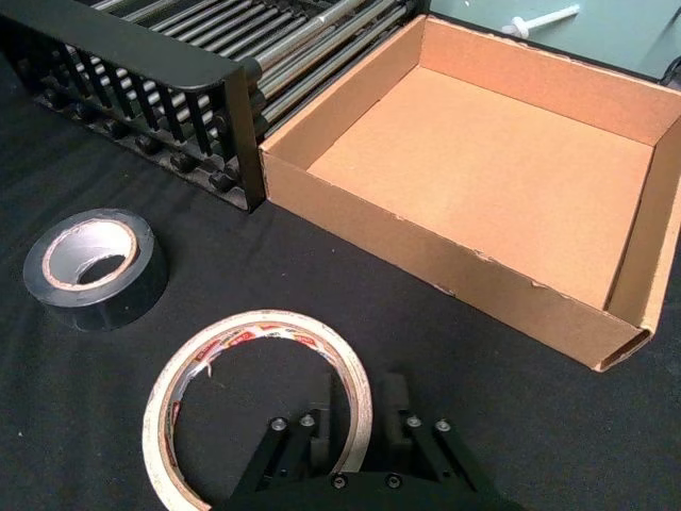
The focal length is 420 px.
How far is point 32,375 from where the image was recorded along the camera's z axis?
18.8 centimetres

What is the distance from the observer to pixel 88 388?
0.185 m

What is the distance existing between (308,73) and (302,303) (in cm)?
14.0

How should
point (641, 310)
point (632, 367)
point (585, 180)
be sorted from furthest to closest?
point (585, 180) → point (632, 367) → point (641, 310)

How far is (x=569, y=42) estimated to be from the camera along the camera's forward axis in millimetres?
379

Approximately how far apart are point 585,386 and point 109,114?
0.321 m

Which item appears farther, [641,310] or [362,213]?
[362,213]

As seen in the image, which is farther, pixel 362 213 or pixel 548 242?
pixel 548 242

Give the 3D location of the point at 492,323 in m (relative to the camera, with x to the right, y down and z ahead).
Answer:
(0.074, 0.030, 0.207)

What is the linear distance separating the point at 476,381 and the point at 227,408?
0.111m

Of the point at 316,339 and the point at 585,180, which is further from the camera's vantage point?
the point at 585,180

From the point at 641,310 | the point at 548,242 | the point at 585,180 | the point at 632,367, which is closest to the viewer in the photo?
the point at 641,310

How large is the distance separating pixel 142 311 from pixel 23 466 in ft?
0.246

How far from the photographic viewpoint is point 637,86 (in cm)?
27.7

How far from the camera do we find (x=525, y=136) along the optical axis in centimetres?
29.8

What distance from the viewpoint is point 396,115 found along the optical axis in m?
0.310

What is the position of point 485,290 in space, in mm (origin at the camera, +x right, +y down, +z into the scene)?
(67, 13, 198)

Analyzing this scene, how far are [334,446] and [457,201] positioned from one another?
15.9 cm

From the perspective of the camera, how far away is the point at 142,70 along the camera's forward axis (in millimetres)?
181

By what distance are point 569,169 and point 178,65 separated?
0.244 metres

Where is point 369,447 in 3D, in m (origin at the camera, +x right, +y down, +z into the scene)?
(0.011, 0.078, 0.176)

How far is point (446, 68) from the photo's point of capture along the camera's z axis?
34.3cm

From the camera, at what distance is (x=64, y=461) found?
16.6 cm
